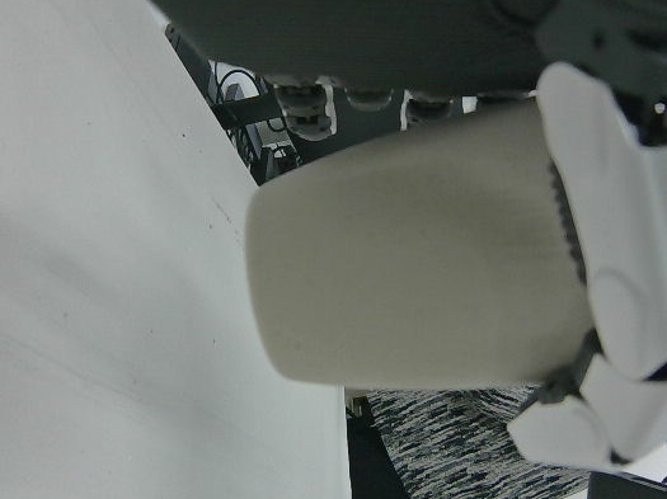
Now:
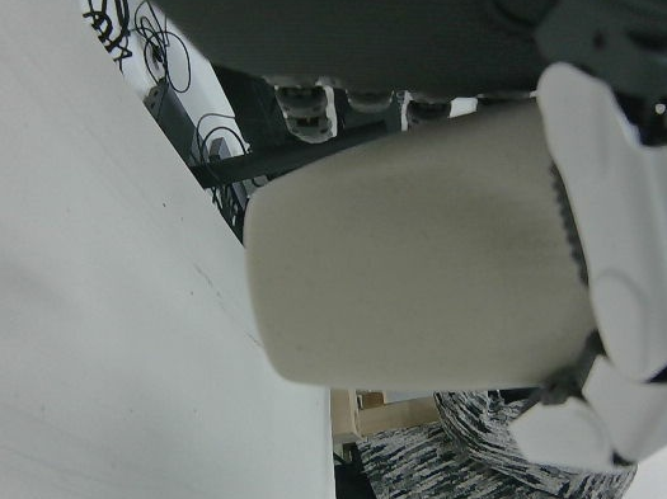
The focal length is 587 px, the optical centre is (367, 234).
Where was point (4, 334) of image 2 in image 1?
[28, 238]
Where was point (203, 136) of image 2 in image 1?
[220, 79]
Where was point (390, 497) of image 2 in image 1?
[400, 449]
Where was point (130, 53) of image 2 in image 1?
out of view
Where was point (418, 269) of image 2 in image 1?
moved
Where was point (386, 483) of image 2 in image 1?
[397, 436]
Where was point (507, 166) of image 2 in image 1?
moved
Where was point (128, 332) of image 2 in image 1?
[149, 255]
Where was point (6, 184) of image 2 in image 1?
[28, 89]
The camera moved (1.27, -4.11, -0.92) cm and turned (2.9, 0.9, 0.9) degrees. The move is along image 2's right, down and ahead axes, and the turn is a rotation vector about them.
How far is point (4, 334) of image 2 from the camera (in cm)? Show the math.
Same point in image 1: (28, 238)
Lens distortion: small
With the camera's turn undone = (28, 238) rotated by (-2.9, -0.9, -0.9) degrees = (15, 273)
Disparity in y = 273 - 334 = -61 px
Pixels from centre = 273 - 234 = 39 px
Depth = (focal length · move down - pixels from centre · move ahead) / disparity = (587 · (-4.11) - 39 · (-0.92)) / (-61) = (-2412.57 - (-35.88)) / (-61) = -2376.69 / (-61) = 39.0 cm
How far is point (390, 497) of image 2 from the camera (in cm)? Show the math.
Same point in image 1: (400, 449)
Lens distortion: small
With the camera's turn undone = (400, 449) rotated by (-2.9, -0.9, -0.9) degrees = (395, 483)
Disparity in y = 483 - 497 = -14 px
Pixels from centre = 483 - 234 = 249 px
Depth = (focal length · move down - pixels from centre · move ahead) / disparity = (587 · (-4.11) - 249 · (-0.92)) / (-14) = (-2412.57 - (-229.08)) / (-14) = -2183.49 / (-14) = 156.0 cm
